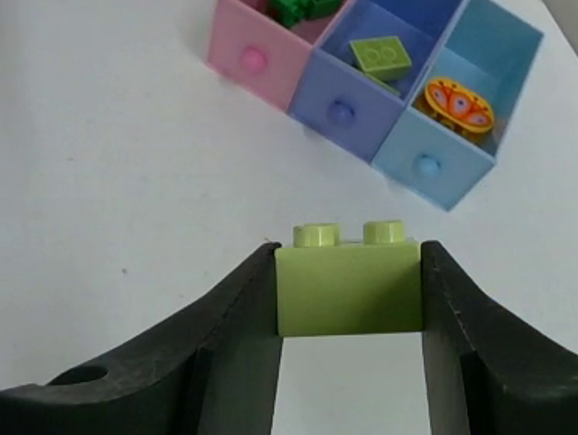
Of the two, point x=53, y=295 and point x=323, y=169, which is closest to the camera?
Pretty sure it's point x=53, y=295.
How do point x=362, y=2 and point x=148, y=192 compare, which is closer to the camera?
Point x=148, y=192.
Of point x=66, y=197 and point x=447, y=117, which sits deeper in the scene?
Point x=447, y=117, it's more distant.
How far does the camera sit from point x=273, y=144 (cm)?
Close to 46.3 cm.
